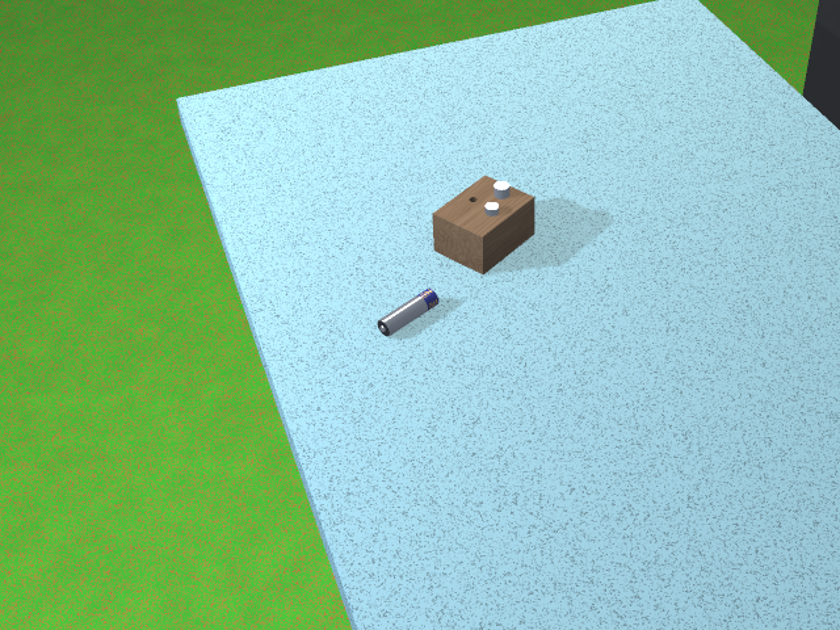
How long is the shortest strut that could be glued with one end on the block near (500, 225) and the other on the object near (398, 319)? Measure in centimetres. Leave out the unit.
5

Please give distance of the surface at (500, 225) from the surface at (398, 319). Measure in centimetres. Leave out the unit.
11

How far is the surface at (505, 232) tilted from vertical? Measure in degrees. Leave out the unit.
0

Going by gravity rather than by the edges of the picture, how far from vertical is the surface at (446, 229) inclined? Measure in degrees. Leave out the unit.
1

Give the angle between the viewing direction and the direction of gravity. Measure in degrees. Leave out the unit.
49

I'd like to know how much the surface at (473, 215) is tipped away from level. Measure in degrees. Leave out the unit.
0

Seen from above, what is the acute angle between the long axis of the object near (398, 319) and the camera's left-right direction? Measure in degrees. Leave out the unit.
43

